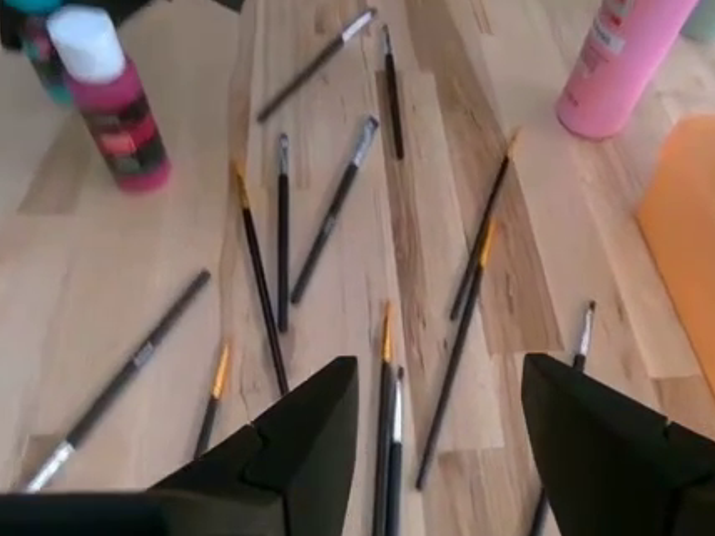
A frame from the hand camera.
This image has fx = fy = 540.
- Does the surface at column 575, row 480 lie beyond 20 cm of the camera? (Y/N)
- N
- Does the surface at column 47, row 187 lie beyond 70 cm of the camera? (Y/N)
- N
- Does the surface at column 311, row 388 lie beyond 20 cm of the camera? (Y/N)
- N
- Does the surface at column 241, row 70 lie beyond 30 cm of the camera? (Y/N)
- Y
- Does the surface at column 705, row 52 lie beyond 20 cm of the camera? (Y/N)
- Y
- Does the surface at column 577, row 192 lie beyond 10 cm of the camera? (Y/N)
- Y
